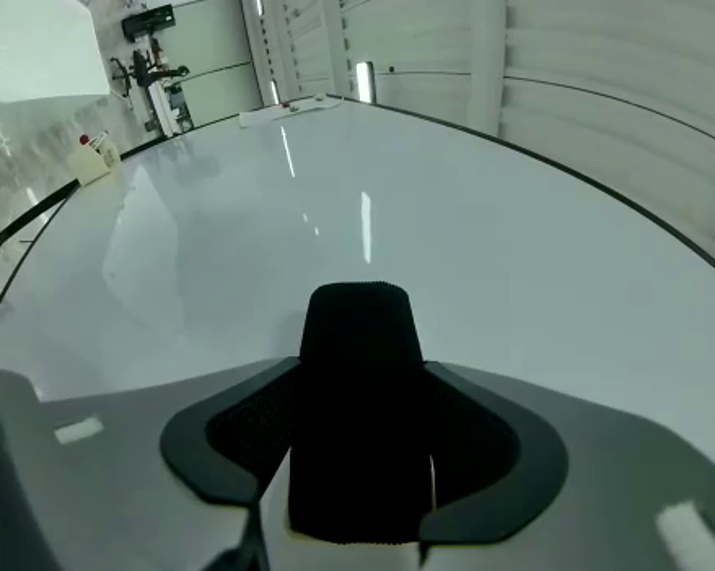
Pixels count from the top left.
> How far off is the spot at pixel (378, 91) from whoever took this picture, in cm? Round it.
Roughly 190 centimetres.
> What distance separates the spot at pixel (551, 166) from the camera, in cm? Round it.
Roughly 22 centimetres.
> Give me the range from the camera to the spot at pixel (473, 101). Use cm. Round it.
About 106 centimetres.
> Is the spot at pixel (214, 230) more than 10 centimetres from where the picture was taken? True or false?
true
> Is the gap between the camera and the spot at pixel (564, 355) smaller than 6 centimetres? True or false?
false
